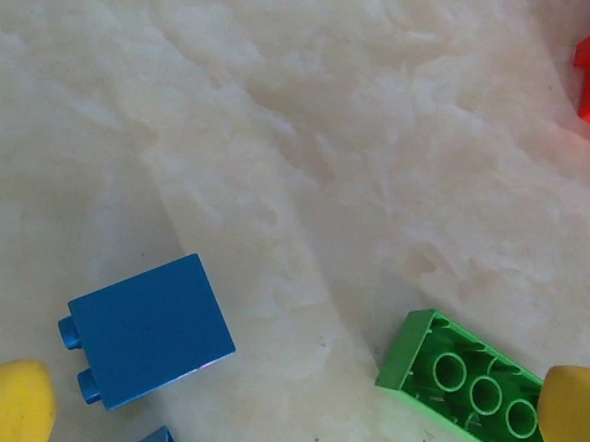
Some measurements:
1. Tell me how far into the scene the green lego at 440,368 sits, measured from the camera. (Unit: centimetres) Spell it out.
eighteen centimetres
2. What's the minimum gripper opening that fits around the blue brick at 153,327 (centimetres)? Spell it out.
four centimetres
3. Camera-to-blue brick at 153,327 range (centimetres)? Spell it out.
fourteen centimetres
